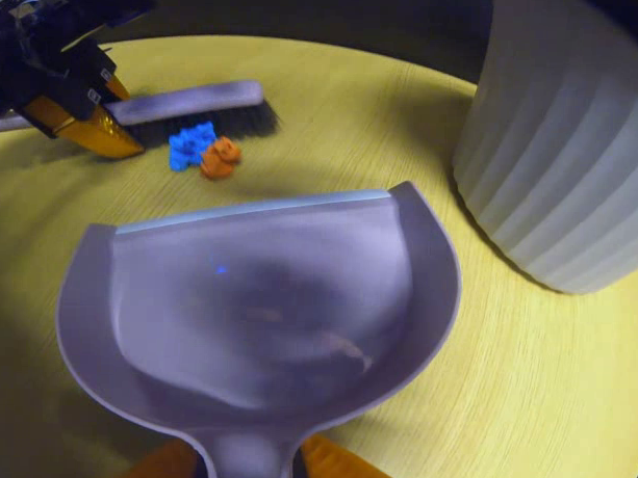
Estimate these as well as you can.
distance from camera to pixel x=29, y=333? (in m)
0.155 metres.
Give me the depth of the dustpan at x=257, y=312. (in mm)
169 millimetres.
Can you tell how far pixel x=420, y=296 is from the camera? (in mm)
165 millimetres.
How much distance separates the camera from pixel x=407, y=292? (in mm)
175 millimetres.
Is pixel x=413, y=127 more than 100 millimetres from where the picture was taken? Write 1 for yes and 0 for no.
1
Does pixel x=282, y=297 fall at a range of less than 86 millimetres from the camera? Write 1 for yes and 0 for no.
0
